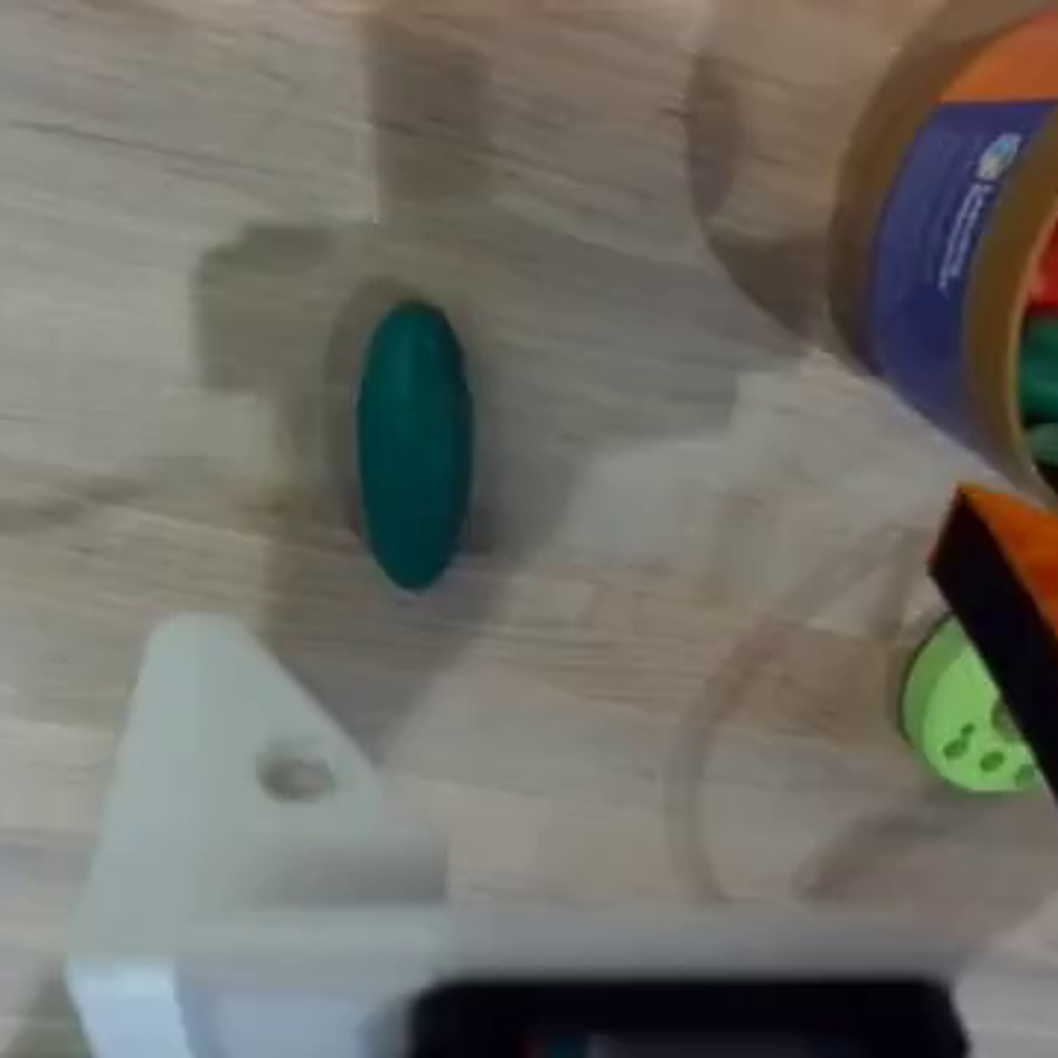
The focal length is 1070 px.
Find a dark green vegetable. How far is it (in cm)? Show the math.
Position in the image: (412, 442)
Opposite edges: (414, 298), (414, 589)
Size in the image = 589 - 298 = 291 px
Real size ≈ 8.6 cm
Depth = focal length · real size / size in the image = 1070 · 8.6 / 291 = 31.6 cm
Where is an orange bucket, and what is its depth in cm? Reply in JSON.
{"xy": [977, 218], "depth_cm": 26.3}
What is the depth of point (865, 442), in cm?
35.9
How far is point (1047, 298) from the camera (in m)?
0.28
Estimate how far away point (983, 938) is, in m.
0.45
